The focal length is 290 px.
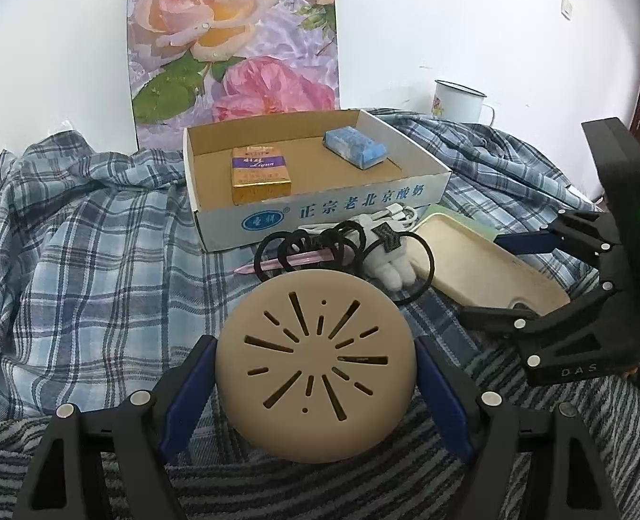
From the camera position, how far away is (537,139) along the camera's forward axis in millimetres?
802

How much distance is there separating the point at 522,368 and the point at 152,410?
0.628 feet

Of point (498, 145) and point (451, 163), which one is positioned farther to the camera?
point (498, 145)

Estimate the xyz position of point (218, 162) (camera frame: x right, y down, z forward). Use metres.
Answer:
(-0.115, -0.111, 0.306)

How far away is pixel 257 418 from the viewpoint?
0.284ft

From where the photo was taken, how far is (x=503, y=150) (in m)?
0.415

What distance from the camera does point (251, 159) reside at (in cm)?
28.0

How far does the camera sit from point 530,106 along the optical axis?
679mm

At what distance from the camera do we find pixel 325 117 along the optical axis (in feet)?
1.166

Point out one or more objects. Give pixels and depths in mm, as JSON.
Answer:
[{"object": "plaid cloth", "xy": [93, 263], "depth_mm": 192}, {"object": "cardboard box", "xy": [316, 218], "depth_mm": 229}]

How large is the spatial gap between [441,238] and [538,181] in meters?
0.244

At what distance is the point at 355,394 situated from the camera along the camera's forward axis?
3.68 inches

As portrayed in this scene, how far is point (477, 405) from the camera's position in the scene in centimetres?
6.8

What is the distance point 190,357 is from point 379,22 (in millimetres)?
571

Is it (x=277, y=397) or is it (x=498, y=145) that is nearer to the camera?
(x=277, y=397)

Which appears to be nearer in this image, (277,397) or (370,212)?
(277,397)

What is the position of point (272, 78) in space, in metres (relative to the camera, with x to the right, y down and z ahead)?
(-0.065, -0.248, 0.341)

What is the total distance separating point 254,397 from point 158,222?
0.208 meters
